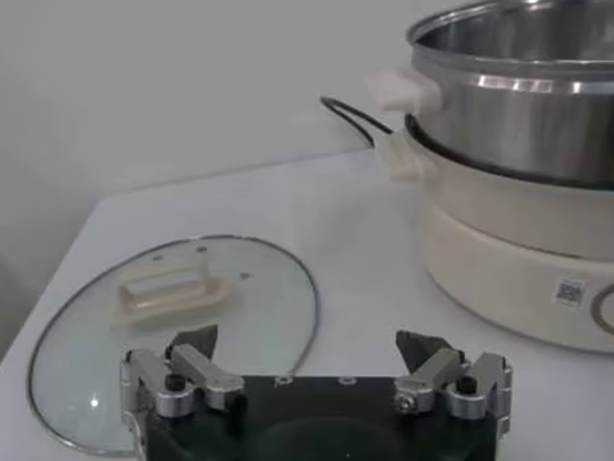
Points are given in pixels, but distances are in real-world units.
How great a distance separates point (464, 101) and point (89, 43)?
0.522 m

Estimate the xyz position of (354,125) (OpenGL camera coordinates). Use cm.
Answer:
(7.2, 16.2, -68.9)

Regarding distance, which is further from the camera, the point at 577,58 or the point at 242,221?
the point at 242,221

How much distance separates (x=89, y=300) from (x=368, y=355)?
12.23 inches

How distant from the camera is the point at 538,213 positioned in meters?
0.306

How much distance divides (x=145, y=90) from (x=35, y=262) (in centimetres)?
37.2

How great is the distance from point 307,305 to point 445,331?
0.420 ft

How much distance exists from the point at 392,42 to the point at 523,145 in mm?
413

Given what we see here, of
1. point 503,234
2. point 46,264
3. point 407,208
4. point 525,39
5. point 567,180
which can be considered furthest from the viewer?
point 46,264

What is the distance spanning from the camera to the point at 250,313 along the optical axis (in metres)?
0.432

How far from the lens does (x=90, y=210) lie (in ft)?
2.332

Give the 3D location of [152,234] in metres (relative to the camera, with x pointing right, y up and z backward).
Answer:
(-0.208, -0.005, -0.584)

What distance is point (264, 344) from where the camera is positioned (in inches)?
15.54

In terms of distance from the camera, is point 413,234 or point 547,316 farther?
point 413,234

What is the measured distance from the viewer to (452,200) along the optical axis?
14.18 inches

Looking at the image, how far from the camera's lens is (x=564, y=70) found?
9.99 inches

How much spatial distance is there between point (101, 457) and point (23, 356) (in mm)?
171

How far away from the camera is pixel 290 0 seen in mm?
595

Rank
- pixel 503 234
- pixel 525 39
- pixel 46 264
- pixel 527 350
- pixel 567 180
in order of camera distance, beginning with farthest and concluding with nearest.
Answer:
pixel 46 264, pixel 525 39, pixel 527 350, pixel 503 234, pixel 567 180

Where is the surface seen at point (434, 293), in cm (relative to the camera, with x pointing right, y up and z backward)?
(12.2, -6.1, -43.2)

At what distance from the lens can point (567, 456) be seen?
293 mm

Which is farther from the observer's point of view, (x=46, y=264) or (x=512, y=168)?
(x=46, y=264)

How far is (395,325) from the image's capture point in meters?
0.402
